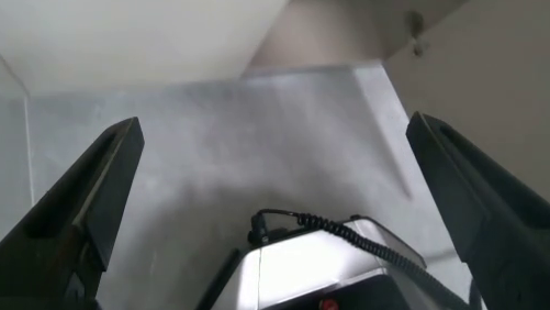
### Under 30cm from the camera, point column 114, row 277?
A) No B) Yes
A

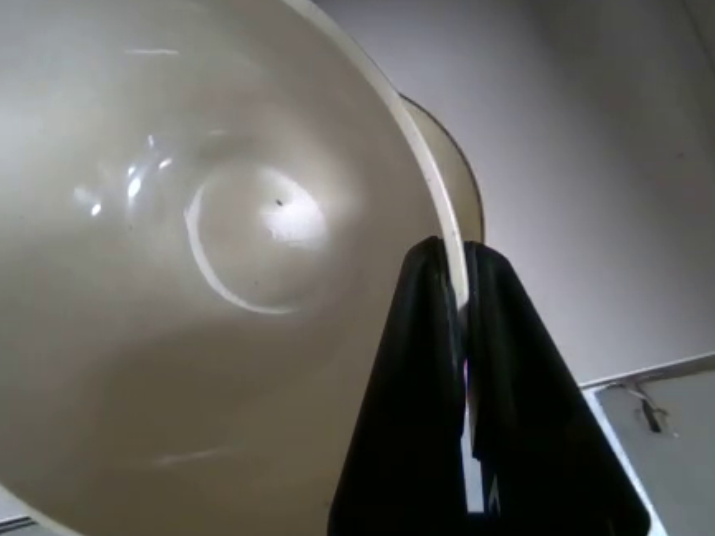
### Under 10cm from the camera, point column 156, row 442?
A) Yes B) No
B

